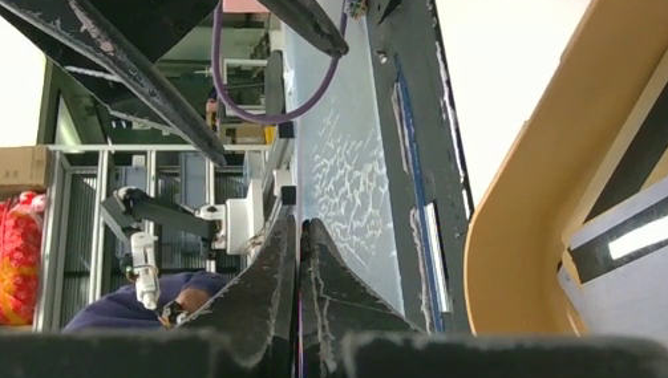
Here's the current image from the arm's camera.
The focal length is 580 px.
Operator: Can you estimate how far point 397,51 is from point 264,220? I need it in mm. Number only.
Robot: 660
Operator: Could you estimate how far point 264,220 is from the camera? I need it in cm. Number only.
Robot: 104.5
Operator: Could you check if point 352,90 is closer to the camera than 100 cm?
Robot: Yes
